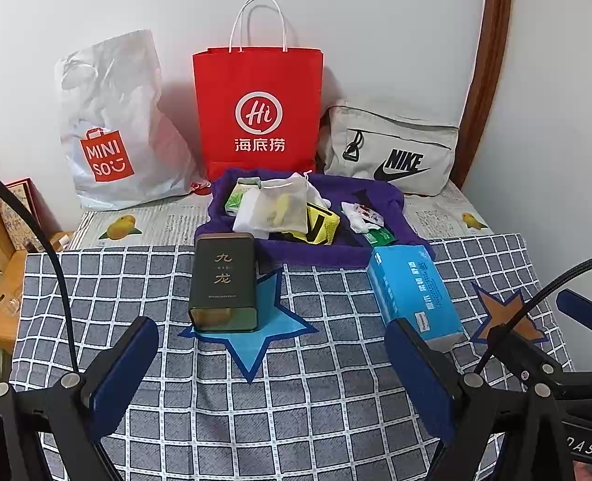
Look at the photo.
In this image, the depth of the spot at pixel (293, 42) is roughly 496 mm.
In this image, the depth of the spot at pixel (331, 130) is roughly 555 mm.
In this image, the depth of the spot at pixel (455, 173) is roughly 787 mm.
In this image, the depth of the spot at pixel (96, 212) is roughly 477 mm.
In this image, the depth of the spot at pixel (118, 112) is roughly 349 mm.
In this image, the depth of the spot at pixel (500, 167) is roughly 627 mm.
